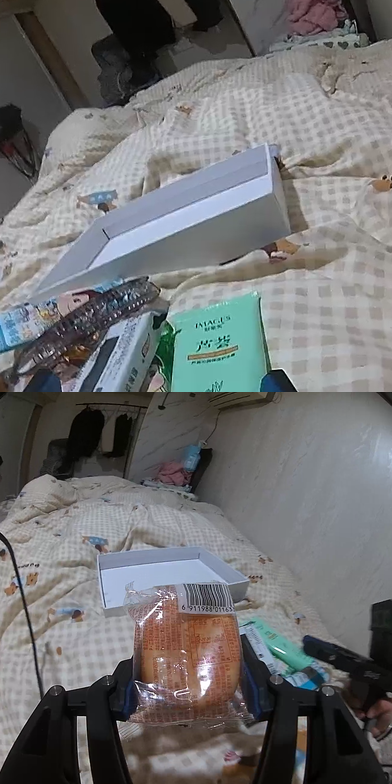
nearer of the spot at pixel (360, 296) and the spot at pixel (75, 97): The spot at pixel (360, 296).
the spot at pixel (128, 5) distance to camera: 2.2 m.
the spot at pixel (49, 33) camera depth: 2.7 m.
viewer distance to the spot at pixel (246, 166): 0.4 m.
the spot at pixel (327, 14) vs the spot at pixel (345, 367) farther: The spot at pixel (327, 14).
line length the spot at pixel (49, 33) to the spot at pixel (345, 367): 3.3 m.
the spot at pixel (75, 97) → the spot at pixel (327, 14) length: 2.2 m.
